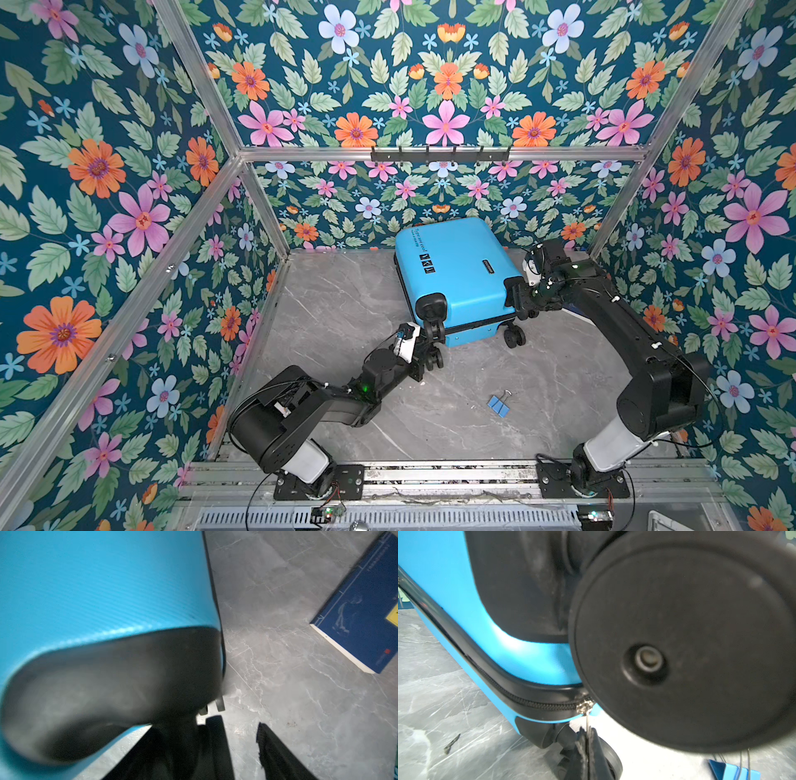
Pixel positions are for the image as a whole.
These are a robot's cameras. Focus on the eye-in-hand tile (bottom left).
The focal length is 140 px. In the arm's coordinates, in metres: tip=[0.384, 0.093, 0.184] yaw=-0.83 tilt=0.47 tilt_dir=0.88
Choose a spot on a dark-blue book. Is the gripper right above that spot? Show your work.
Dark-blue book: at (361, 617)
Spot straight below the gripper: (212, 679)
Error right in the picture: about 0.254 m
Error up in the picture: about 0.103 m
Picture right, in the arm's axes = (cos(yaw), sin(yaw)) = (cos(-0.83), sin(-0.83)) = (0.675, -0.738)
Picture up, in the arm's axes = (-sin(yaw), cos(yaw)) = (0.738, 0.675)
Move = error right * picture right + error up * picture up = 0.254 * (0.675, -0.738) + 0.103 * (0.738, 0.675) = (0.247, -0.118) m
New position = tip + move = (0.384, 0.093) + (0.247, -0.118) = (0.631, -0.025) m
Length of the move = sqrt(0.247^2 + (-0.118)^2) = 0.274 m
Lined up (within 0.02 m)? 0.274 >= 0.02, so no
